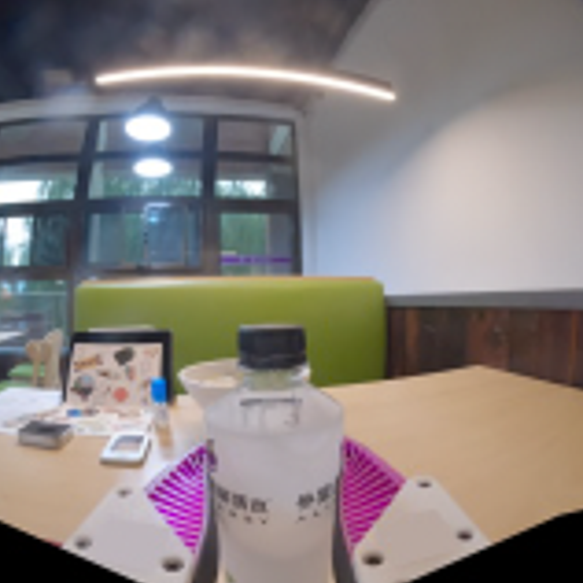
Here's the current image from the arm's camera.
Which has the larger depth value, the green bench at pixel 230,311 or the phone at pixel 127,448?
The green bench.

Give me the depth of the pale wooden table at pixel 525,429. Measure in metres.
0.370 metres.

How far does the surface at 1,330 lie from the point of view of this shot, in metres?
2.156 metres.

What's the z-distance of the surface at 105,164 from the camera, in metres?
2.688 metres.

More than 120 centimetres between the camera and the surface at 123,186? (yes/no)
Yes.

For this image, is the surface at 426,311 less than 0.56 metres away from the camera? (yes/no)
No.

